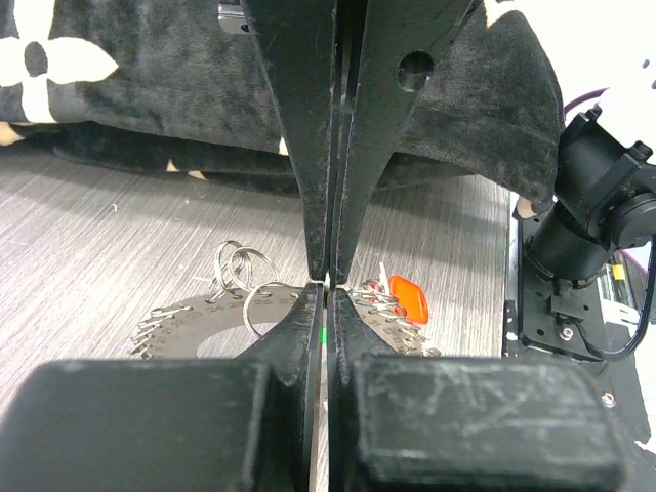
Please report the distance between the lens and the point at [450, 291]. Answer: 36.8cm
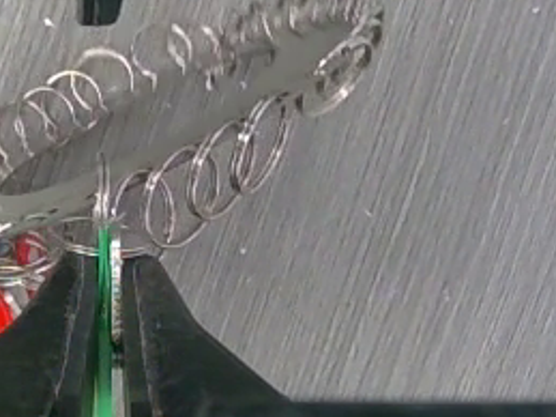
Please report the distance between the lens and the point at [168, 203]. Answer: 32.2cm
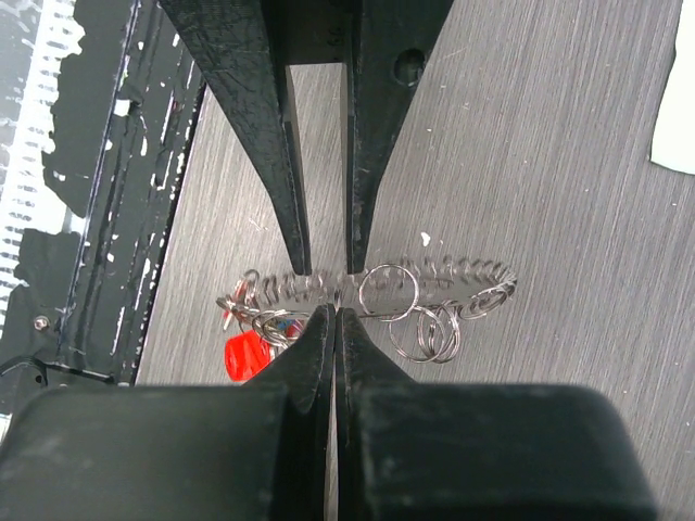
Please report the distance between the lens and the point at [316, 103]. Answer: 32.3cm
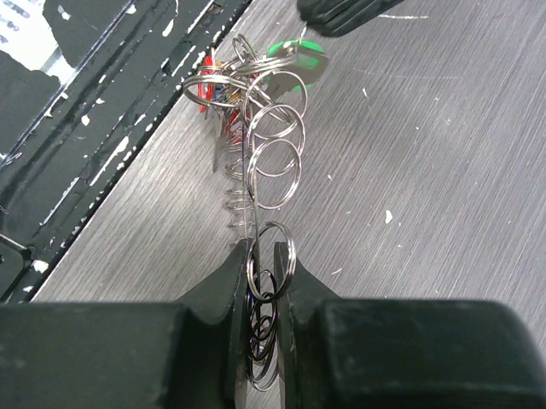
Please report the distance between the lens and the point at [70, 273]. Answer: 22.4cm
